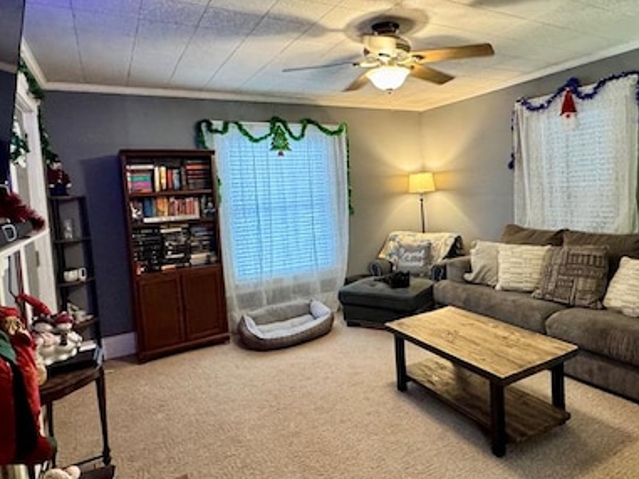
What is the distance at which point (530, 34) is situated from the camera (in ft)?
9.22

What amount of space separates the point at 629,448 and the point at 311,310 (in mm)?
3053

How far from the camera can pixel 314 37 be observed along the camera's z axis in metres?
2.80

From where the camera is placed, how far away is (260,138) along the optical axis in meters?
4.63

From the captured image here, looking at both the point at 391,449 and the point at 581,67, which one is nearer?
the point at 391,449

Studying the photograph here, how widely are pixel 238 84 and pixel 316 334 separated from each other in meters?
2.46

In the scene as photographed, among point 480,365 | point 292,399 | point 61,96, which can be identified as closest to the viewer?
point 480,365

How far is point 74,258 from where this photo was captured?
13.6ft

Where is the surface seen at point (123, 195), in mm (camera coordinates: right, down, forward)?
(-1713, -420, 4136)

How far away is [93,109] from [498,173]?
13.1 feet

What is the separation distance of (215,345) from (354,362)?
1458 millimetres

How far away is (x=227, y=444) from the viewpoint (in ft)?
8.73

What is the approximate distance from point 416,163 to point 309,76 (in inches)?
90.4

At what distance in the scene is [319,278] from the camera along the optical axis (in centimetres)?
509

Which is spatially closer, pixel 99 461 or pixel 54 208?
pixel 99 461

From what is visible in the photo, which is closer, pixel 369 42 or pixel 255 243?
pixel 369 42

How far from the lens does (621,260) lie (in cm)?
302

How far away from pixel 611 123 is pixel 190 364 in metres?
4.14

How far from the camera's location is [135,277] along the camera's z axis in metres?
4.06

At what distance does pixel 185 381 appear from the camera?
3610 mm

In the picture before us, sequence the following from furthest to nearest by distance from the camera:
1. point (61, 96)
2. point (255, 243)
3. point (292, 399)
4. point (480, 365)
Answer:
point (255, 243)
point (61, 96)
point (292, 399)
point (480, 365)

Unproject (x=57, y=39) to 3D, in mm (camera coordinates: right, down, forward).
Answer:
(-1595, -1261, 2857)

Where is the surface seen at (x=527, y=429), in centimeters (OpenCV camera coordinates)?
(114, 102, 228)
